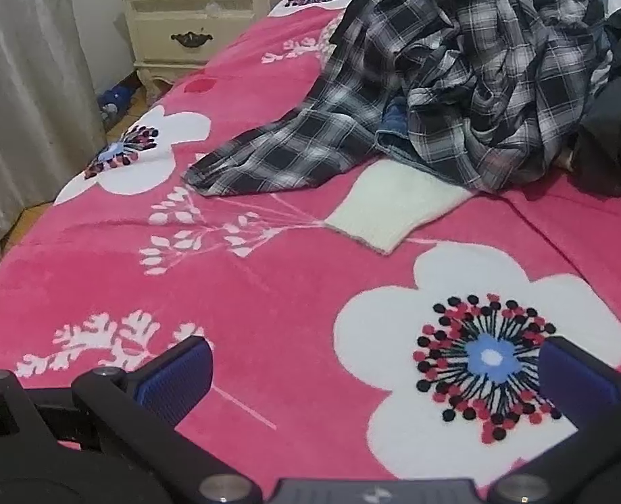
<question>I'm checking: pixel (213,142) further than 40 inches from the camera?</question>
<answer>Nope.</answer>
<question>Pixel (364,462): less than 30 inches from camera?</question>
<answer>Yep.</answer>
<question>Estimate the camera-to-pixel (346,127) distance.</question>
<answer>20.6 inches.</answer>
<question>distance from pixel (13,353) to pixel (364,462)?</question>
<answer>12.8 inches.</answer>
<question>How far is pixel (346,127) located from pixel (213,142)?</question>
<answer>6.8 inches.</answer>
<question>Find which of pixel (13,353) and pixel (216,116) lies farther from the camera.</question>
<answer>Pixel (216,116).</answer>
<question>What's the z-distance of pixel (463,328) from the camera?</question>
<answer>14.9 inches.</answer>
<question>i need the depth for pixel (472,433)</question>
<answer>12.6 inches.</answer>
